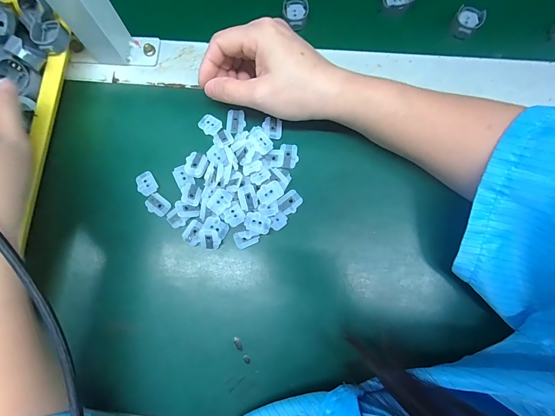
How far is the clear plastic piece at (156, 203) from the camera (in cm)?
26.9
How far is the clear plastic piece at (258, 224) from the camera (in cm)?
25.1
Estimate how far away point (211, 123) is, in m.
0.275
